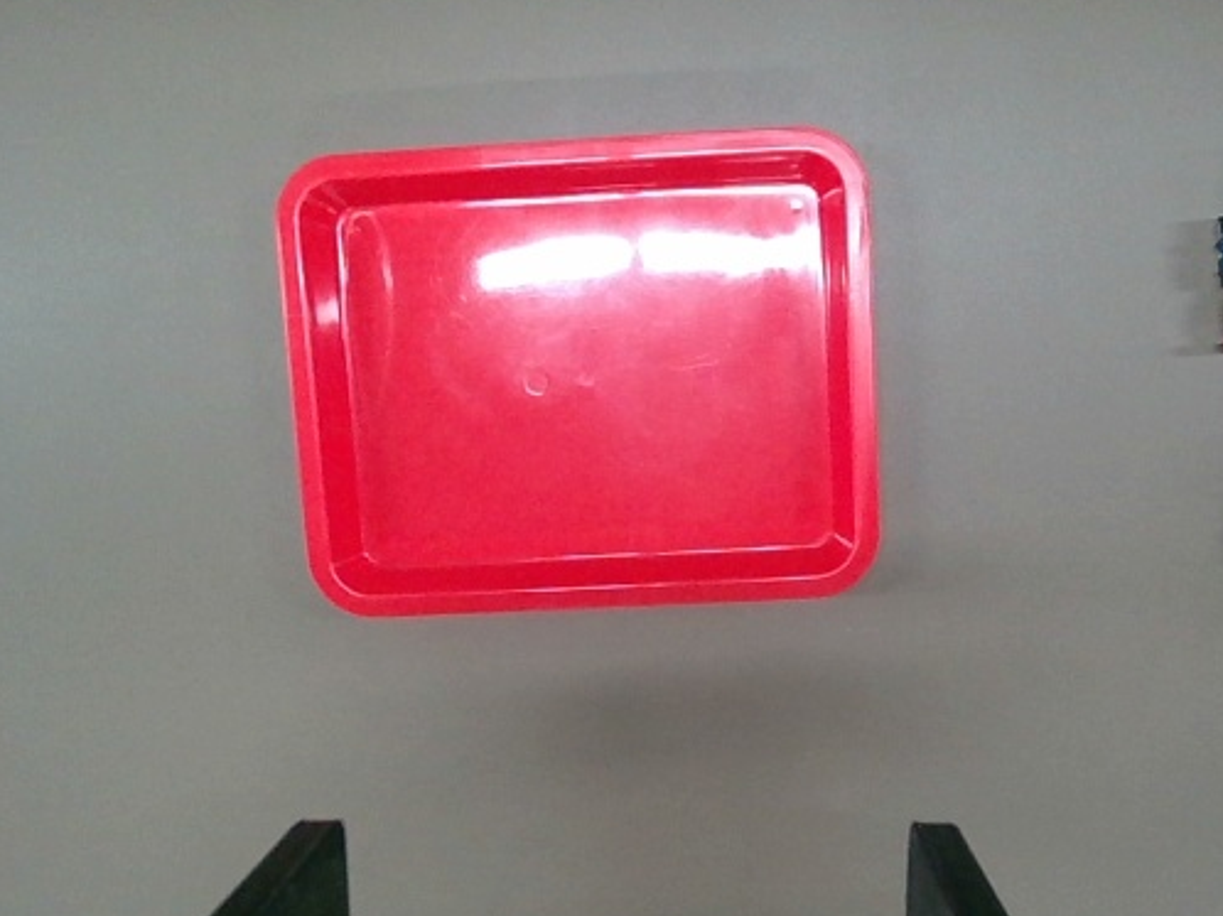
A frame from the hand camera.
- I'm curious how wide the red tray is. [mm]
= 330
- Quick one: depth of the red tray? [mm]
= 566
